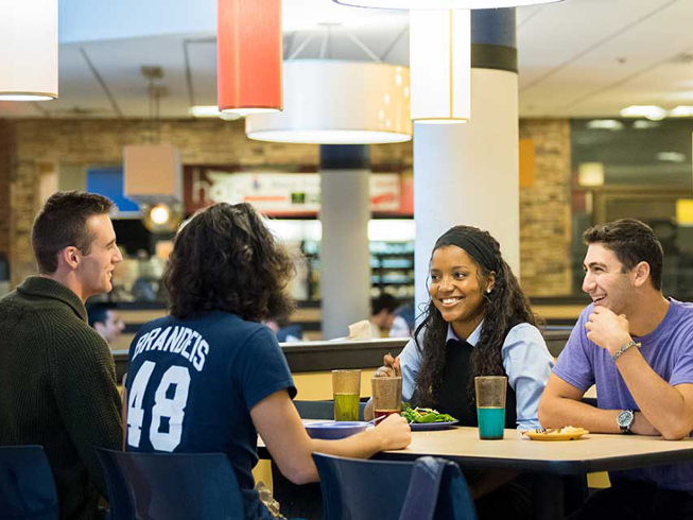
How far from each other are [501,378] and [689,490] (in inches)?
23.5

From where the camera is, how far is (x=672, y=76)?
10592mm

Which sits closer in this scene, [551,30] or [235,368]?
[235,368]

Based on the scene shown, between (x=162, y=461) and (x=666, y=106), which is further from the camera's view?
(x=666, y=106)

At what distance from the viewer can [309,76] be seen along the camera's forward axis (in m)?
5.41

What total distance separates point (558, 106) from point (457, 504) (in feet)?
35.6

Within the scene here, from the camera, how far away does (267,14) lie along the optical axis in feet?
12.3

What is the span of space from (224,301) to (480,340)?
1148 mm

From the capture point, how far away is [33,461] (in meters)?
2.69

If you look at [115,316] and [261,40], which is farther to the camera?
[115,316]

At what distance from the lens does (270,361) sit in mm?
2419

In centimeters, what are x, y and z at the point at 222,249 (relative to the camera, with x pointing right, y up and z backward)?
(-27, 2, -255)

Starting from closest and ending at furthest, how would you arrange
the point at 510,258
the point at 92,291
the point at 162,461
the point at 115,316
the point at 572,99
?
the point at 162,461, the point at 92,291, the point at 510,258, the point at 115,316, the point at 572,99

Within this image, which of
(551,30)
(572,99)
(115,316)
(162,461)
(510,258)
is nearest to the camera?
(162,461)

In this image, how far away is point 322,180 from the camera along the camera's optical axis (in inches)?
422

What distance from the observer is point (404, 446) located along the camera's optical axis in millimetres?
2655

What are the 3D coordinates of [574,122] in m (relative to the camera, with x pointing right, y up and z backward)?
(2.73, 1.64, -13.86)

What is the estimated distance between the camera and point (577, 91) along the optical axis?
11.5 m

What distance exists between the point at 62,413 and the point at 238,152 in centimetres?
1112

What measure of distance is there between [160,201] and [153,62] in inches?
68.9

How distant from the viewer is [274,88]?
147 inches

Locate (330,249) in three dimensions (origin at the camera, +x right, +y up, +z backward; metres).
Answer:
(-0.15, 0.09, -10.55)

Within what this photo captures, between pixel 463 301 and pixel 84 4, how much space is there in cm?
581
